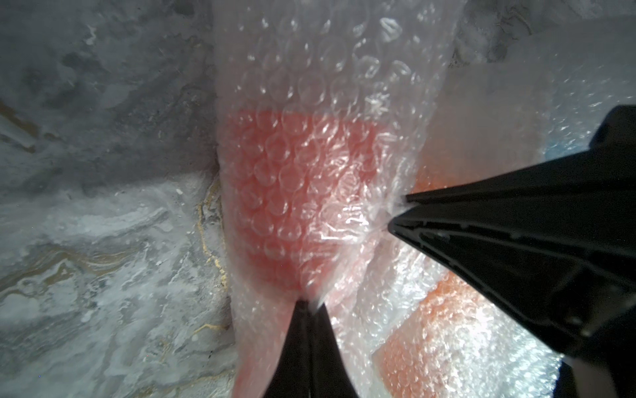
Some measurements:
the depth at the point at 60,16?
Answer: 0.10 m
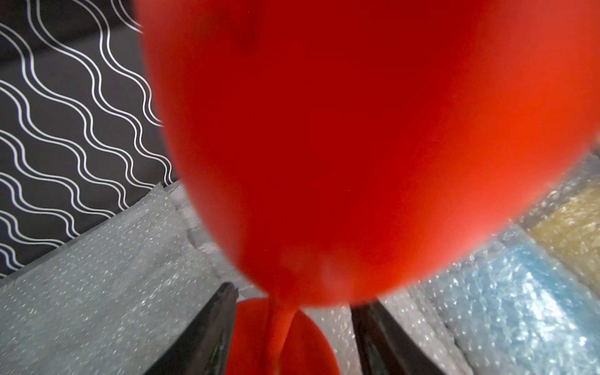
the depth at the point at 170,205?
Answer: 0.35 m
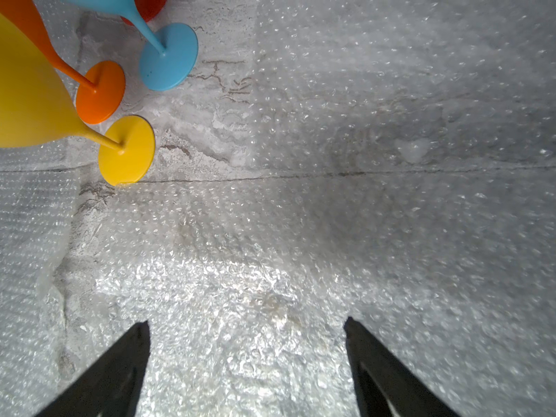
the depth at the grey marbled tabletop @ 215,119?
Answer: 0.22 m
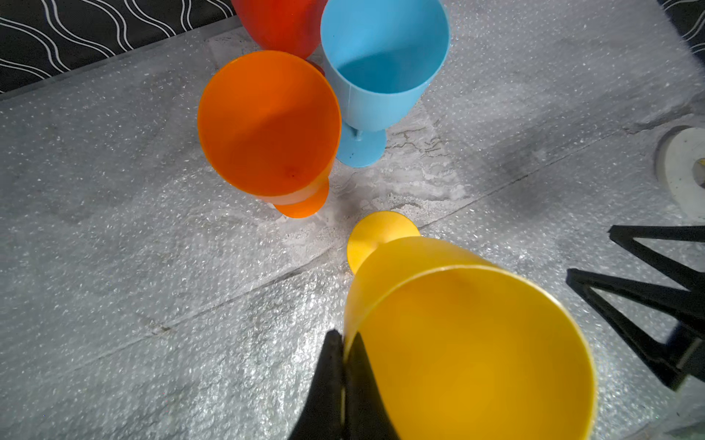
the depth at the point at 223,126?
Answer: 0.16 m
